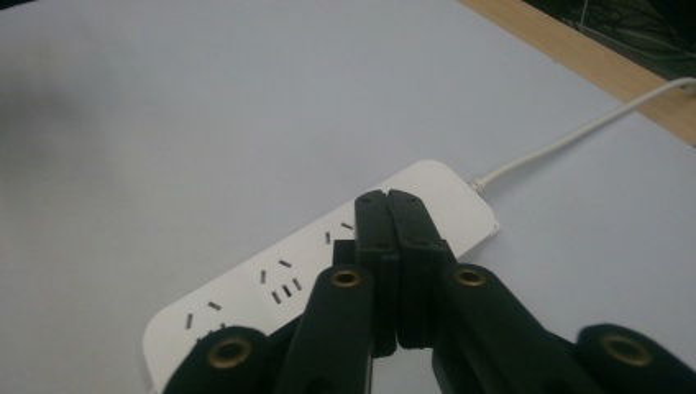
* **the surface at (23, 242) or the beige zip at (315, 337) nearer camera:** No beige zip in view.
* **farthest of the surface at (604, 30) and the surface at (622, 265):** The surface at (604, 30).
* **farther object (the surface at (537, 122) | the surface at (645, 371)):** The surface at (537, 122).
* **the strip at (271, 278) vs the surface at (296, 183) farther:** The surface at (296, 183).
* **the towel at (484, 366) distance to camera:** Not in the image.
